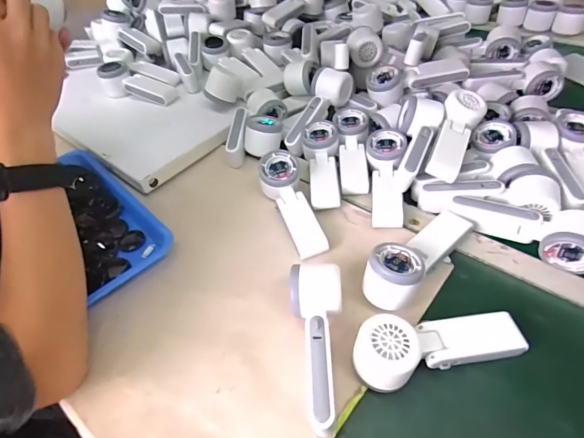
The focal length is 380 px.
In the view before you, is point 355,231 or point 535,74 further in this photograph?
point 535,74

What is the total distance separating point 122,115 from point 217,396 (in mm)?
606

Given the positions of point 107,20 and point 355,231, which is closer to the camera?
point 355,231

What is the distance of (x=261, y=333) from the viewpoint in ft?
1.372

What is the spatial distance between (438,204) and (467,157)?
11.9 centimetres

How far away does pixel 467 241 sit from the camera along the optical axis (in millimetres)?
476

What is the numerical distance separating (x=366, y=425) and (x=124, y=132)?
2.109 feet

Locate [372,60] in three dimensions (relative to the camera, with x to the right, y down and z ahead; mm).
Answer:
(149, -291, 700)

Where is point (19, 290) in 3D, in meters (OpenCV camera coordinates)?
(-0.246, 0.064, 0.344)

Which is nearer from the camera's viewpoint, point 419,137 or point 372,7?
point 419,137

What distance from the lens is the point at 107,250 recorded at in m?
0.537

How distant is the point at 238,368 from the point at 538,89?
0.686 meters

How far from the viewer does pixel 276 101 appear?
2.178ft

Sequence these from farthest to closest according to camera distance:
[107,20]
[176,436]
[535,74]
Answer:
[107,20] > [535,74] > [176,436]

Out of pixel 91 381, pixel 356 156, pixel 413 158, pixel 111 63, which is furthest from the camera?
pixel 111 63

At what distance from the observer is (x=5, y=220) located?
355mm

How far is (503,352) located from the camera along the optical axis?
1.205 ft

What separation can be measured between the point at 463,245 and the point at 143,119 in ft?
2.099

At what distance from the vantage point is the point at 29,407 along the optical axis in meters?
0.319

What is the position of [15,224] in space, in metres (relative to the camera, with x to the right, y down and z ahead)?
(-0.258, 0.005, 0.356)

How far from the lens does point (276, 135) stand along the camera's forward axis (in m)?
0.624

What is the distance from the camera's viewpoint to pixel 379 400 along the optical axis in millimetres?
364

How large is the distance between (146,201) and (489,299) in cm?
50.0
